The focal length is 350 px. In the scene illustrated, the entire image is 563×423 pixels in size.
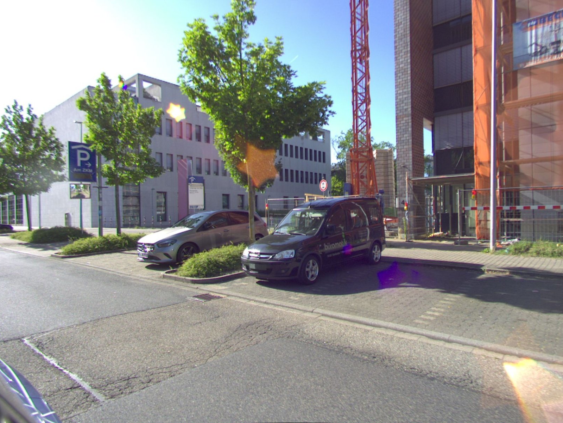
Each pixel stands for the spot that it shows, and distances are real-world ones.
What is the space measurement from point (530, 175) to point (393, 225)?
5214mm

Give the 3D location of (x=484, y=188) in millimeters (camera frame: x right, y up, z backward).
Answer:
(9585, 1065, -16177)

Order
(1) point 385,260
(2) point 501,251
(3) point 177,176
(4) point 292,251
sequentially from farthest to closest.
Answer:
(3) point 177,176 > (2) point 501,251 > (1) point 385,260 > (4) point 292,251

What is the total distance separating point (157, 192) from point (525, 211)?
1640 inches

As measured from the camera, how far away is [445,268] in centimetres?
814

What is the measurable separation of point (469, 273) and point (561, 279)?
5.32 feet

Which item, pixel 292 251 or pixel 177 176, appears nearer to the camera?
pixel 292 251

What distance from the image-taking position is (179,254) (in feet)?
32.6

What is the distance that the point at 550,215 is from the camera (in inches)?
472

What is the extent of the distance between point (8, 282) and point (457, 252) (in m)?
11.4

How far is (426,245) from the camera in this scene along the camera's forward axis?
12.7 m

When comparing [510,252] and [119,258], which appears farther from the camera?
[119,258]

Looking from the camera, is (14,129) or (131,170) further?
(14,129)

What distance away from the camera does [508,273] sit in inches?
288

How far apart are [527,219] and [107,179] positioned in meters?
18.2

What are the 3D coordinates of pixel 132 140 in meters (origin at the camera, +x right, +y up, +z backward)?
(-6.38, 2.97, -15.38)

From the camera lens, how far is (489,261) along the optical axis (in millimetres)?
8578

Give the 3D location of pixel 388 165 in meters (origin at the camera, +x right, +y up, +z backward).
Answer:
(6.81, 2.85, -22.06)

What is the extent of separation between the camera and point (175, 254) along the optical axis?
9.88m

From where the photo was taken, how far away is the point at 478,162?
16.3m

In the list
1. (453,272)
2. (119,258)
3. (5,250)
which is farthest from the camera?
(5,250)

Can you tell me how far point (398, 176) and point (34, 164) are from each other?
22618mm

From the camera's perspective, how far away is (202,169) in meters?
51.0
